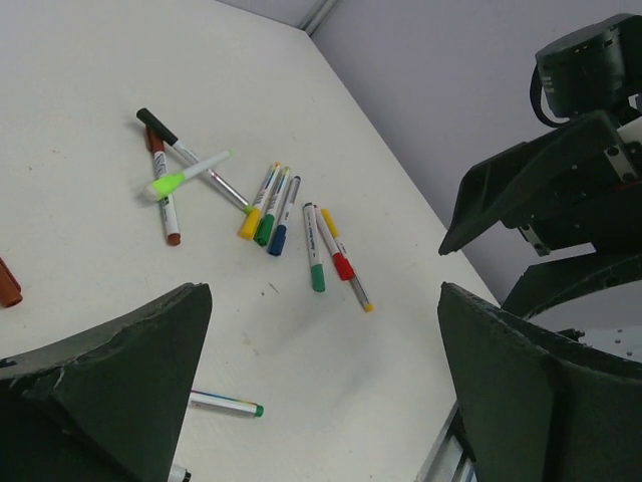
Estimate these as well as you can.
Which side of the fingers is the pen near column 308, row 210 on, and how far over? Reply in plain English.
The off-center distance of the pen near column 308, row 210 from the gripper centerline is 0.020 meters to the left.
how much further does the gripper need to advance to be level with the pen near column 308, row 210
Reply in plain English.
The forward distance from the fingertips along the gripper's pointing direction to the pen near column 308, row 210 is 0.262 meters.
